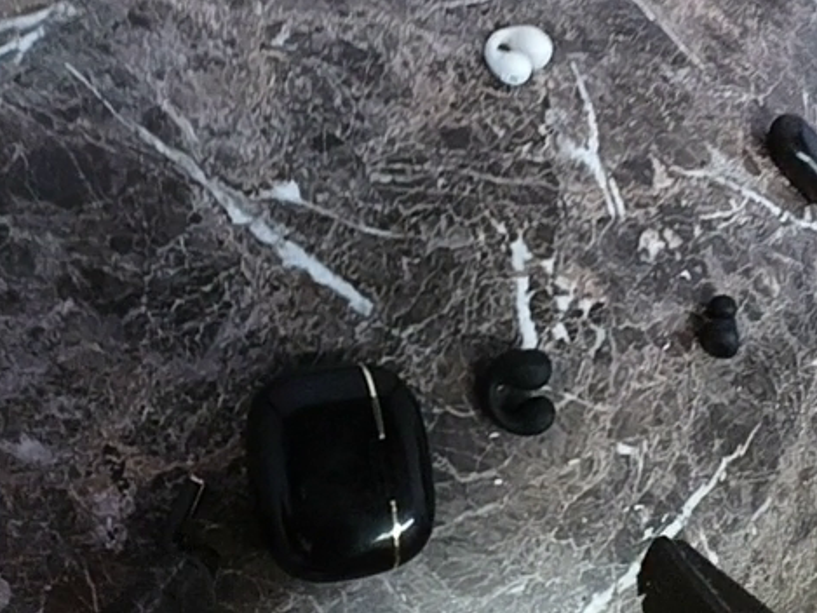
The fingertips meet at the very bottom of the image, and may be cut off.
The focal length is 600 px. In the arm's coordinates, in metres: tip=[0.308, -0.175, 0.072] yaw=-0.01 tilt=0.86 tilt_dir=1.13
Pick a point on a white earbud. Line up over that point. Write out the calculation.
White earbud: at (518, 51)
Going straight down, the gripper lands at: (353, 558)
Offset right in the image ≈ 0.063 m
Offset up in the image ≈ 0.169 m
Image right, in the arm's axes = (cos(yaw), sin(yaw)) = (cos(-0.01), sin(-0.01)) = (1.000, -0.010)
Image up, in the arm's axes = (-sin(yaw), cos(yaw)) = (0.010, 1.000)
Move = offset right × image right + offset up × image up = 0.063 × (1.000, -0.010) + 0.169 × (0.010, 1.000) = (0.065, 0.168) m
Target = tip + move = (0.308, -0.175) + (0.065, 0.168) = (0.373, -0.007) m
Distance to move = √(0.065² + 0.168²) = 0.180 m
Already lined up (within 0.02 m)? 0.180 ≥ 0.02, so no
